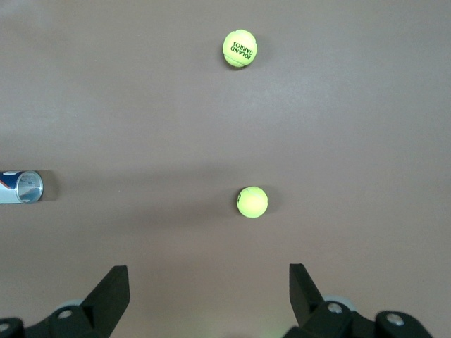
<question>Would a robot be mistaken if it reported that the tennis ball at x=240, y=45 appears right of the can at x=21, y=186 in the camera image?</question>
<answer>No</answer>
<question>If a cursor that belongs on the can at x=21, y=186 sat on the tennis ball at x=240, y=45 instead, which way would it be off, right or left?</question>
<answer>Right</answer>
